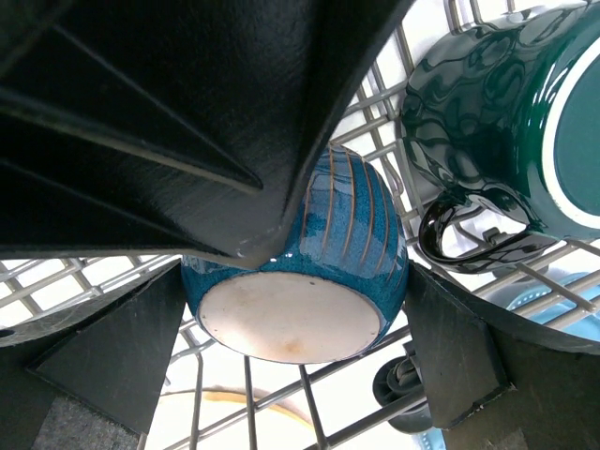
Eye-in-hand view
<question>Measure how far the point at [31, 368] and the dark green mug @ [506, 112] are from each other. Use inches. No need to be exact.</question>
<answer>6 in</answer>
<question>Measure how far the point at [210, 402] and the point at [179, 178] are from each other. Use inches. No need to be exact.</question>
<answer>8 in</answer>
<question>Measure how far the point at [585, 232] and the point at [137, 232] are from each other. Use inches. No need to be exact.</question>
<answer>6 in</answer>
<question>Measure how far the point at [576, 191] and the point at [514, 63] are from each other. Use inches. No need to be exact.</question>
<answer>2 in</answer>
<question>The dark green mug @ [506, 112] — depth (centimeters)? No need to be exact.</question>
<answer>12 cm</answer>
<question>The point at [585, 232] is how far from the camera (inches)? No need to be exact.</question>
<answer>5 in</answer>
